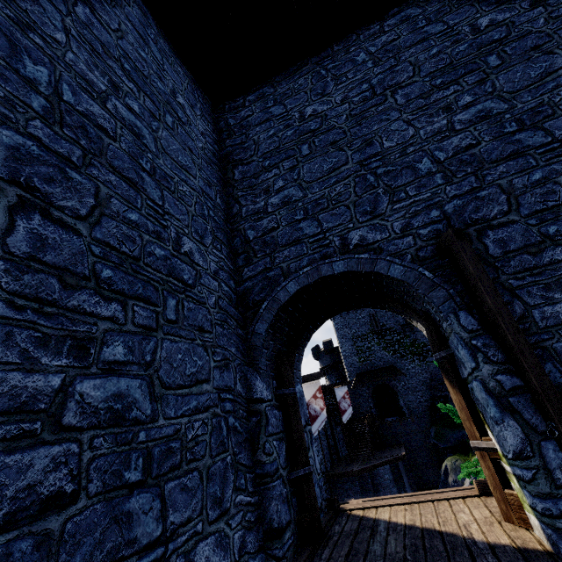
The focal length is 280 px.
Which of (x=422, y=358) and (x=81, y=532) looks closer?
(x=81, y=532)

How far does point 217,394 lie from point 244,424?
0.71 meters

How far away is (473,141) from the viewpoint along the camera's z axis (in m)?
4.52

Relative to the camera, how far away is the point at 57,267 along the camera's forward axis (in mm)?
2213

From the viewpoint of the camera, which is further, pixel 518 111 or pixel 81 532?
pixel 518 111

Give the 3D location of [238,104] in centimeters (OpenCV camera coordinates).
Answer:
(-111, -460, 734)

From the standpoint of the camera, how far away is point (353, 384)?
33.1 m

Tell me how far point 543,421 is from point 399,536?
235 cm

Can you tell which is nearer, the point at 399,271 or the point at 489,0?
the point at 399,271

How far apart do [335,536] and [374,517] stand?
2.75ft

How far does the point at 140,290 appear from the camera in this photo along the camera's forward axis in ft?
9.70

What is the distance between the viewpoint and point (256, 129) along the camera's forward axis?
6.69m

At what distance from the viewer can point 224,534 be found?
293 cm

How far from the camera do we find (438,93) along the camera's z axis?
16.8 ft

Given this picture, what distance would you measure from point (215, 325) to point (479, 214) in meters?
4.16

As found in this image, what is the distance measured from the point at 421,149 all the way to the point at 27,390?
19.2ft

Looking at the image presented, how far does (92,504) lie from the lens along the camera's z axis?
1907 millimetres

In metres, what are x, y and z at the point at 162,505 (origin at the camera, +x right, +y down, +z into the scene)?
(-1.00, 1.91, 2.39)

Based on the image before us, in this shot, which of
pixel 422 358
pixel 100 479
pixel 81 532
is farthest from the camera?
pixel 422 358

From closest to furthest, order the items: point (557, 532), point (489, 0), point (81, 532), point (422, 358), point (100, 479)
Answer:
point (81, 532)
point (100, 479)
point (557, 532)
point (489, 0)
point (422, 358)

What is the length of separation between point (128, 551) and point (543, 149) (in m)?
6.57

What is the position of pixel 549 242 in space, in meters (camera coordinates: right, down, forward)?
(3.47, -0.49, 3.63)

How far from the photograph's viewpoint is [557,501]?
267 cm
